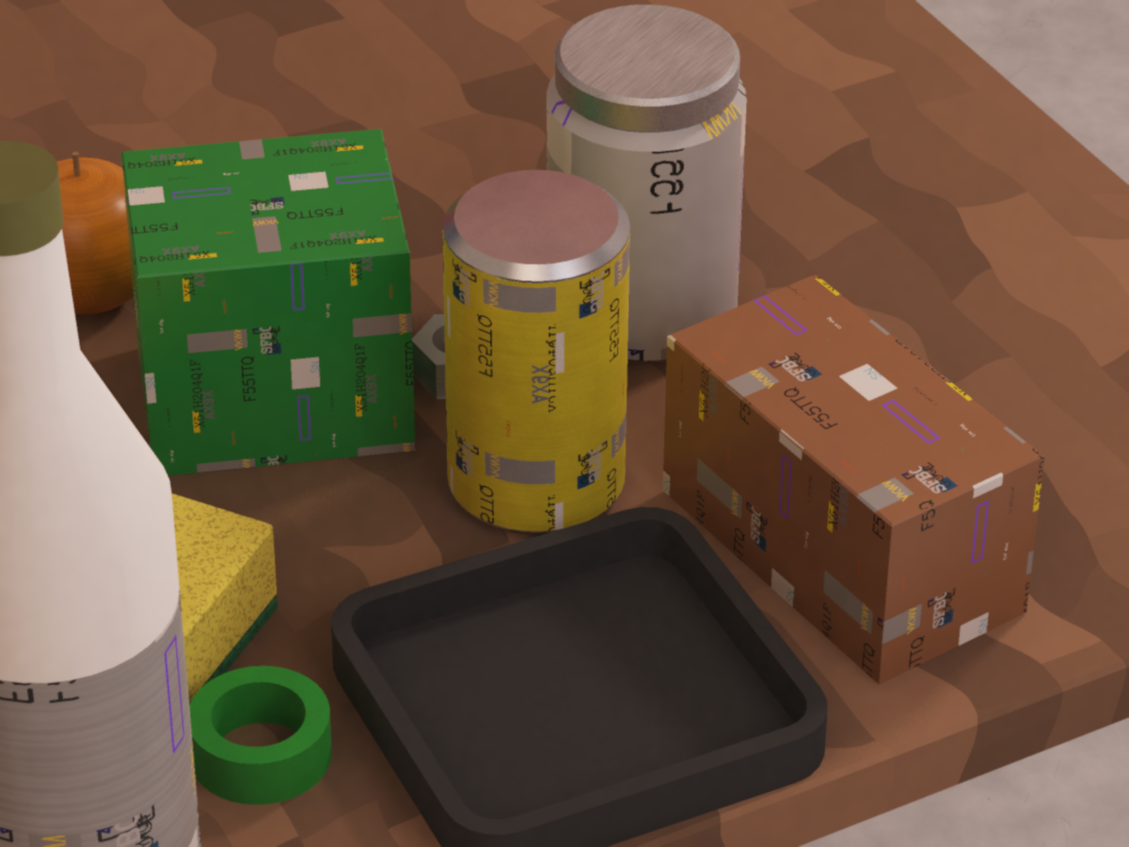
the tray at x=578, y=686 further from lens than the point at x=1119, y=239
No
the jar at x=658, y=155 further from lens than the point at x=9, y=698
Yes
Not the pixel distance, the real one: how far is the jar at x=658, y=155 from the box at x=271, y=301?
About 0.15 m, straight-line.
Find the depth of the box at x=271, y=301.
The box at x=271, y=301 sits about 1.29 m away.
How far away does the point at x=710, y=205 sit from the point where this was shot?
Its depth is about 1.34 m.
